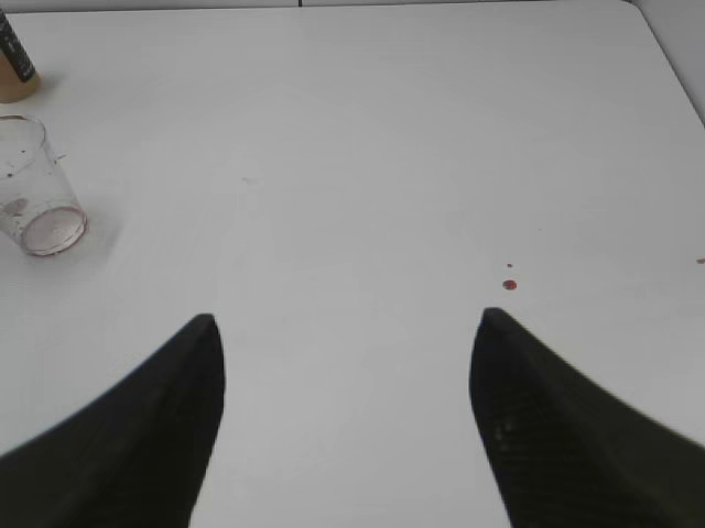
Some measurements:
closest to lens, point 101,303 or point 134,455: point 134,455
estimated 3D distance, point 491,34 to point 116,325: 470 mm
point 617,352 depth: 355 mm
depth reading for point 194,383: 96 mm
